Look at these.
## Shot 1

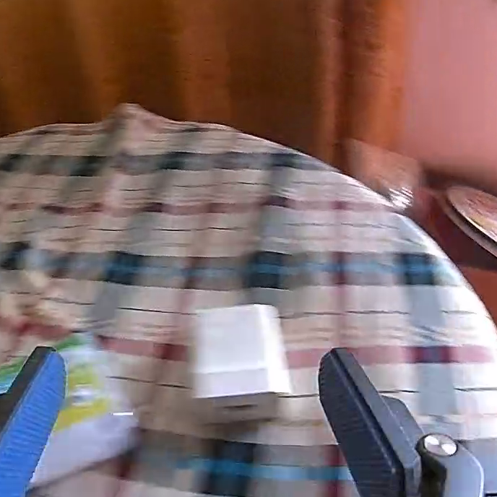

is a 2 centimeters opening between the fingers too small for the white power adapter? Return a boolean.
true

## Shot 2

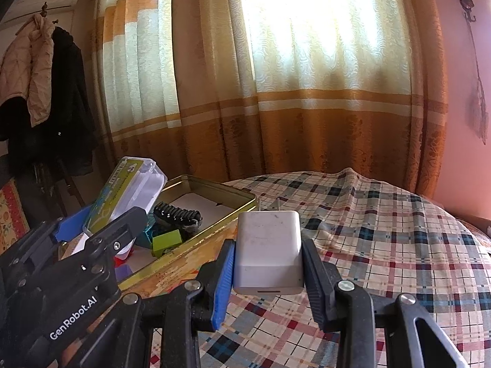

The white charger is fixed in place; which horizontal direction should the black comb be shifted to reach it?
right

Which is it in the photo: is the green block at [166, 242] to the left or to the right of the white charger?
left

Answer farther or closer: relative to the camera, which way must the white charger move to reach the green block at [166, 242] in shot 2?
farther

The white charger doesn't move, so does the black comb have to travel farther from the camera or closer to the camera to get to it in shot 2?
closer

